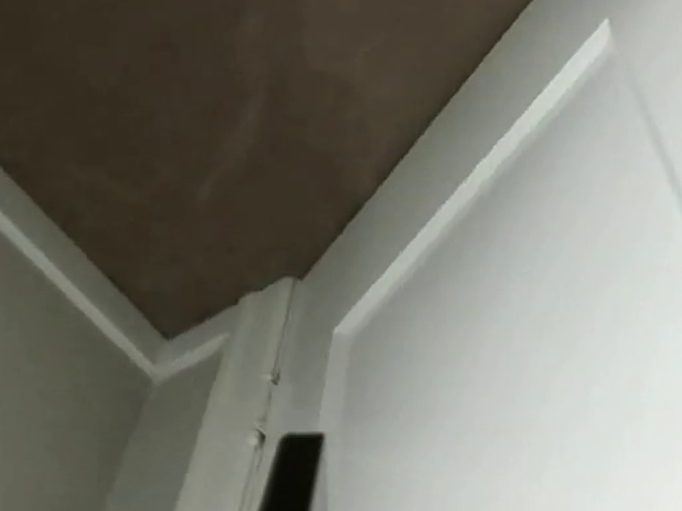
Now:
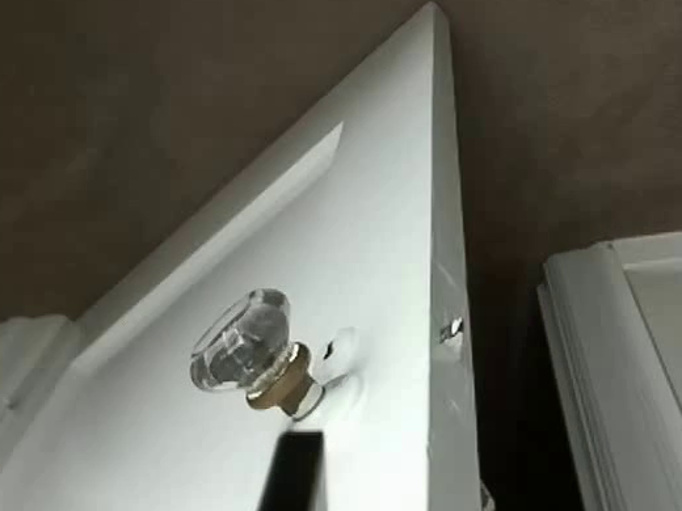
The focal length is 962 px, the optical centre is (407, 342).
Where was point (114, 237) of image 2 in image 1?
[309, 180]
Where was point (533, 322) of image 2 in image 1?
out of view
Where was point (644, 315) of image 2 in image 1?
out of view
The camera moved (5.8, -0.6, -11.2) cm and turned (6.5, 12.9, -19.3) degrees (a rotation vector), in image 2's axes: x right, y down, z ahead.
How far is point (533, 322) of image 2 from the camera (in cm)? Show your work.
In image 1: out of view, so can't triangulate
Estimated depth ≈ 142.1 cm
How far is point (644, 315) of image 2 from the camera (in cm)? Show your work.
In image 1: out of view, so can't triangulate
Estimated depth ≈ 121.8 cm
